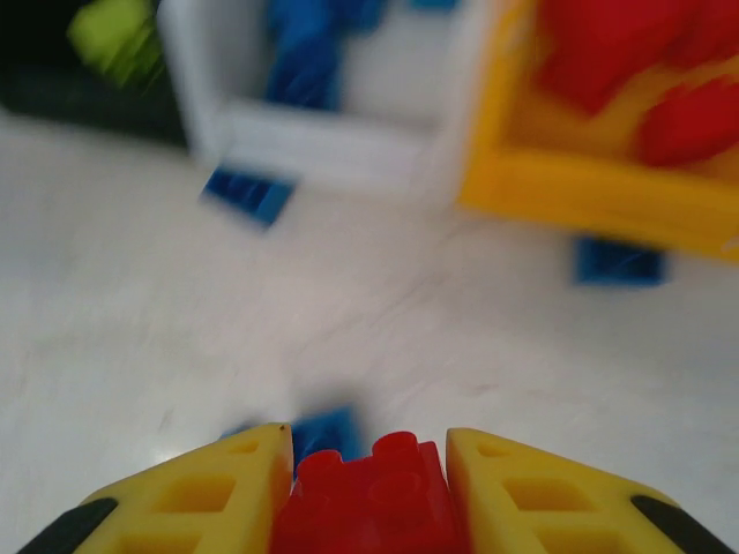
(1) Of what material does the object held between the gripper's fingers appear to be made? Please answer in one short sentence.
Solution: It appears to be made of plastic.
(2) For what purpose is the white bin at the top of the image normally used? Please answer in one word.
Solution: Storage
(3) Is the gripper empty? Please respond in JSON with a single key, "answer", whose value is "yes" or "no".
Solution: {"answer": "no"}
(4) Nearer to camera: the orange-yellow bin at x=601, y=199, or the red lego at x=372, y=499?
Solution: red lego
